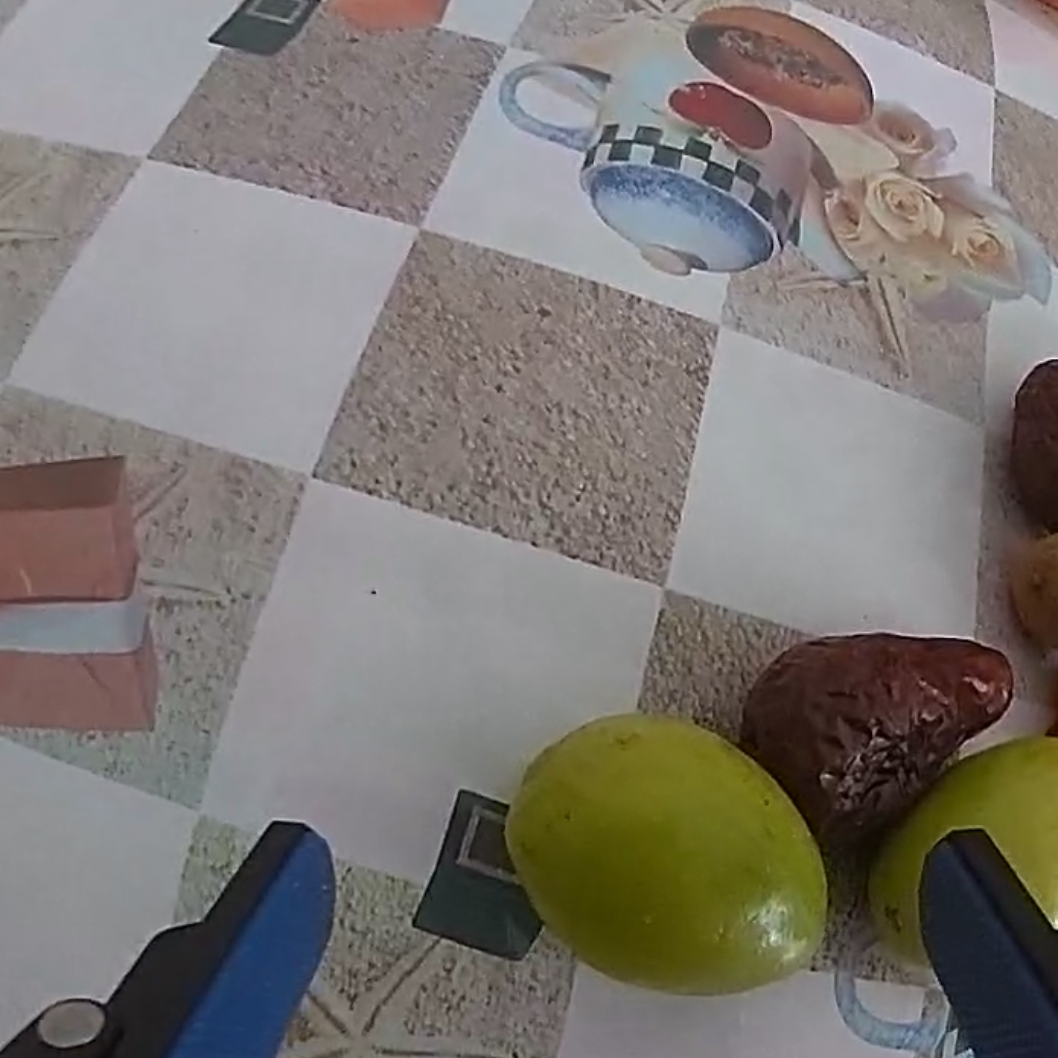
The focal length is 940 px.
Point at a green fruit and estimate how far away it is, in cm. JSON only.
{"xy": [666, 859], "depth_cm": 11.9}
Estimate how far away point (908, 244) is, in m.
0.210
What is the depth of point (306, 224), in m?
0.174
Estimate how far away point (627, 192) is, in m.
0.195
